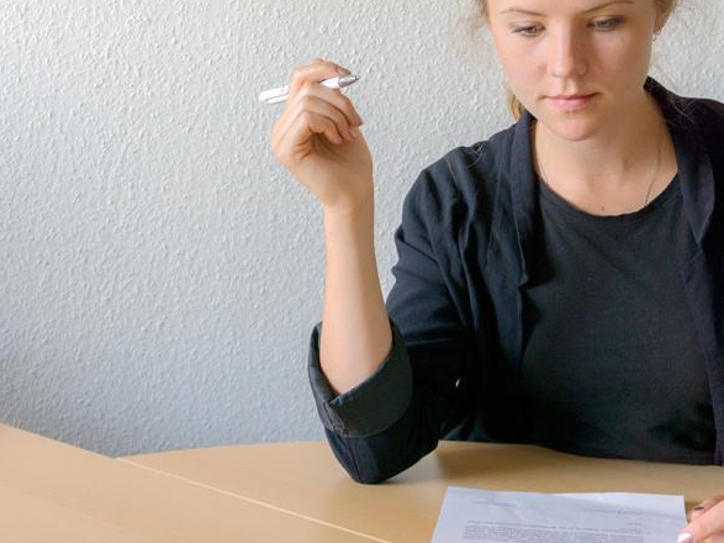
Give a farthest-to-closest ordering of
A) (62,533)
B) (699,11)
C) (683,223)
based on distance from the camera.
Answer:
(699,11) > (683,223) > (62,533)

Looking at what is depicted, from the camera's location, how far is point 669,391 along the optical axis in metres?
1.19

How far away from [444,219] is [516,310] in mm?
132

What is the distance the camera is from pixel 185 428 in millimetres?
1800

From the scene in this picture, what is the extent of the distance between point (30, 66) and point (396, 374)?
85 centimetres

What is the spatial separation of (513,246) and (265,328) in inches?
24.0

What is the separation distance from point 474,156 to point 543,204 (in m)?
0.11

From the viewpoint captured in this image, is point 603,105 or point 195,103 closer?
point 603,105

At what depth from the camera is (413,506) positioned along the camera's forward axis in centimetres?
102

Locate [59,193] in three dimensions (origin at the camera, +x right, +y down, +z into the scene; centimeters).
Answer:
(-46, -12, 169)

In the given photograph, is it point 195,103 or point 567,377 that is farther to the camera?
point 195,103

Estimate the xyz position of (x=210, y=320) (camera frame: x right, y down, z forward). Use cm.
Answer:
(-24, 8, 174)

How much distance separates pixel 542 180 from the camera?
1.27 m

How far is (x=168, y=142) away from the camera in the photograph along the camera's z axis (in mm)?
1663

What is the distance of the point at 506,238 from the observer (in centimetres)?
124

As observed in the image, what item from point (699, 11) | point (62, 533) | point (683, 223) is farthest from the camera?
point (699, 11)

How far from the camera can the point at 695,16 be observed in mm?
1544

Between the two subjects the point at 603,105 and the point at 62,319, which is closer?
the point at 603,105

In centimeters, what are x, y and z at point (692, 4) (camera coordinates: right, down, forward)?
(46, -37, 150)

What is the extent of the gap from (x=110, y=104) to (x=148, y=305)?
1.03 ft

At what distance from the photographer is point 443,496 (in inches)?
40.7

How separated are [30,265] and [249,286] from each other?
0.34 metres

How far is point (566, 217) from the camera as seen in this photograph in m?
1.23
